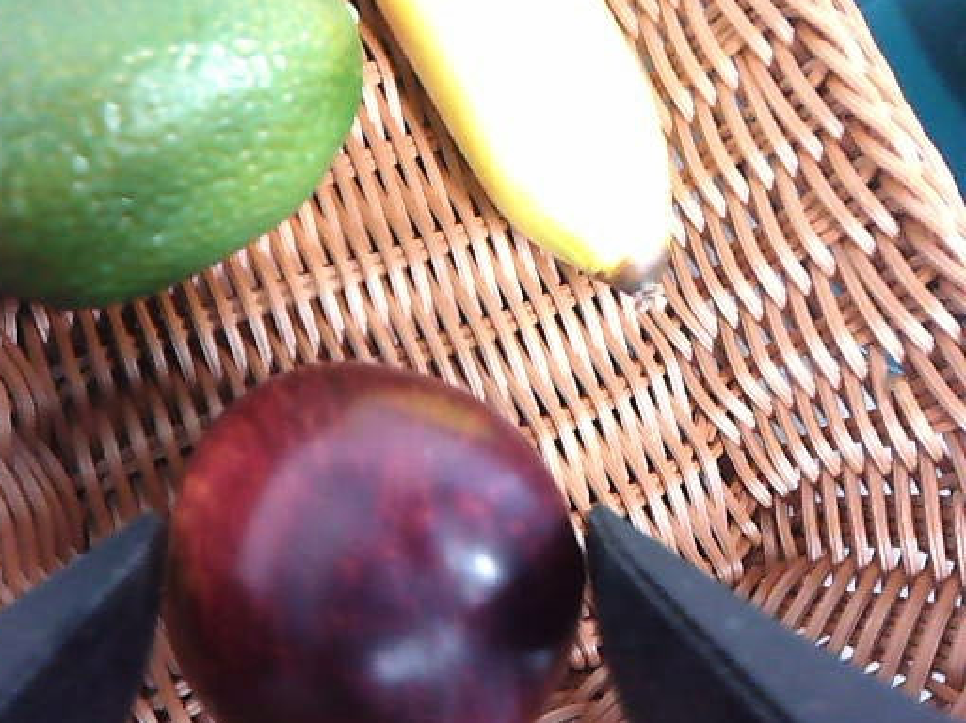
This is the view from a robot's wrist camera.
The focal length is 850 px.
[INFO] distance, fingertips to the plum at (373, 563): 1.5 cm
